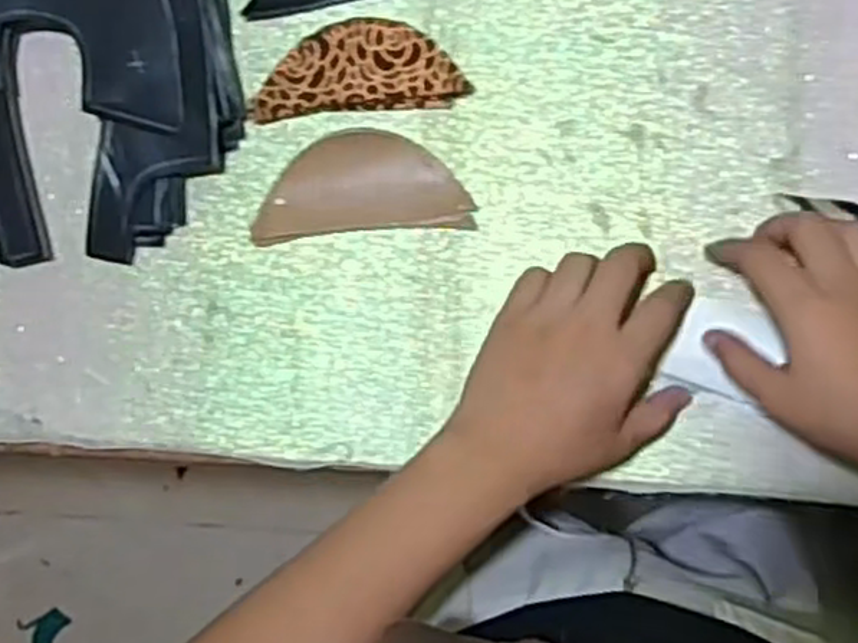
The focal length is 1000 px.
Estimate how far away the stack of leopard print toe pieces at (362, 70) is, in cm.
54.0
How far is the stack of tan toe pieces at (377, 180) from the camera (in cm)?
53.6
